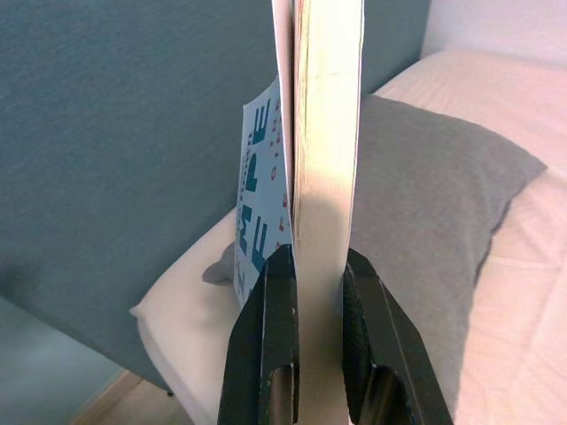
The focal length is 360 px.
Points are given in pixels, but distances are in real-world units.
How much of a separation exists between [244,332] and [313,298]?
0.062 feet

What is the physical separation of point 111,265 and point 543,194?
59.0 centimetres

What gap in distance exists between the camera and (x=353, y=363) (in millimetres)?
76

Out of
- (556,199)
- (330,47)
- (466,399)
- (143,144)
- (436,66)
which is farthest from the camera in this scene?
(436,66)

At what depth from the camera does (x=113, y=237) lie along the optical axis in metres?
0.43

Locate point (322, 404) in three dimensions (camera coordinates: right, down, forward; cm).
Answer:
(1.0, 4.7, 8.7)

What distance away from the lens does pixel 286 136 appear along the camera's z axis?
0.08m

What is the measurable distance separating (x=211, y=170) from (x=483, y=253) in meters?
0.36

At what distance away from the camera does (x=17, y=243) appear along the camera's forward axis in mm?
354

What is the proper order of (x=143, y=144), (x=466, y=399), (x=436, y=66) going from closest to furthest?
(x=466, y=399)
(x=143, y=144)
(x=436, y=66)

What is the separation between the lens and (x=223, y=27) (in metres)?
0.41

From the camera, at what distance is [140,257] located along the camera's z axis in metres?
0.48

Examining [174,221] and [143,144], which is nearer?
[143,144]

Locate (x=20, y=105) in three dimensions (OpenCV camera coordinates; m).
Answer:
(-0.220, -0.087, 0.301)

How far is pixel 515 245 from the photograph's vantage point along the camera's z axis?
0.45 m

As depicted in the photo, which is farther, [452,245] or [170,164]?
[170,164]

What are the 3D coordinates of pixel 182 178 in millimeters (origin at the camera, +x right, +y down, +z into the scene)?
(-131, -41, 473)

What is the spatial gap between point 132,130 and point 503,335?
0.45 m

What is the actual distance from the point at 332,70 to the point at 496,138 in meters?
0.52

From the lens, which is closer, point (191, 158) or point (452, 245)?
point (452, 245)

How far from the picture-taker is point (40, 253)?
375 mm

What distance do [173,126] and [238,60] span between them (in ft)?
0.39

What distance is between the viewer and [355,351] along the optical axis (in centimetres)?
7.6
